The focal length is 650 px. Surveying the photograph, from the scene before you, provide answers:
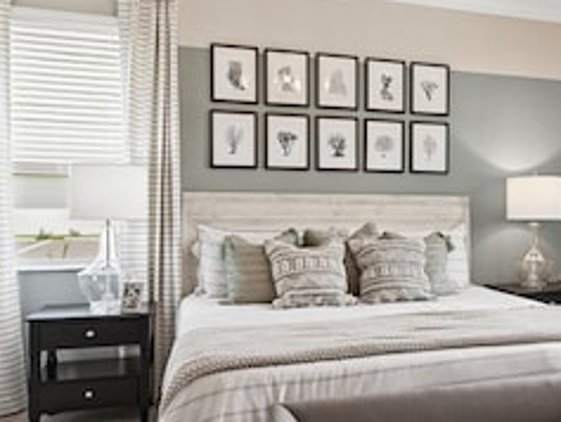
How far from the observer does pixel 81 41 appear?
14.3 ft

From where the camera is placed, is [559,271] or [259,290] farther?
[559,271]

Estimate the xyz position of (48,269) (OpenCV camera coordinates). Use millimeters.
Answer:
(-1373, 356, 4340)

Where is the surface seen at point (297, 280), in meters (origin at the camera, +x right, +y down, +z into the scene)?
(0.12, 0.38, 3.56)

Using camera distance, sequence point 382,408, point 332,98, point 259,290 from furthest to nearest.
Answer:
1. point 332,98
2. point 259,290
3. point 382,408

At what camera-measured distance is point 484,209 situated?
471 centimetres

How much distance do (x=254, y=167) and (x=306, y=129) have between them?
0.44 metres

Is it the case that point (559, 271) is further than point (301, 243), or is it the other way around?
point (559, 271)

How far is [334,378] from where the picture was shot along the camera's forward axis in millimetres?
2350

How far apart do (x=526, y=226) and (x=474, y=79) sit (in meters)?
1.21

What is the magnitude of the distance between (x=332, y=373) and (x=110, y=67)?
281cm

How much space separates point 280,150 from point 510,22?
2071 millimetres

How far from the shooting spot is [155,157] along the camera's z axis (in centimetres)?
423

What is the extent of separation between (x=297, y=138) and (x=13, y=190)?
1.75 m

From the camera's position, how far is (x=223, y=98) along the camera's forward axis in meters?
4.38

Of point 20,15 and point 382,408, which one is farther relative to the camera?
point 20,15

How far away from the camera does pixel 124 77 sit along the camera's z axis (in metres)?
4.28

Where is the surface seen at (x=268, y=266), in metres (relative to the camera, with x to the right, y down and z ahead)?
(-0.04, 0.31, 3.72)

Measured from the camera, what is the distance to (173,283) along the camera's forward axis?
166 inches

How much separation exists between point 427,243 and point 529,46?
76.8 inches

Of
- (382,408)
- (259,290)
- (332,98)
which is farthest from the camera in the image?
(332,98)

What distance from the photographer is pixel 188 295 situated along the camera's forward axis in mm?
4272

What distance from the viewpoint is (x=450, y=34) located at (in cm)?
467
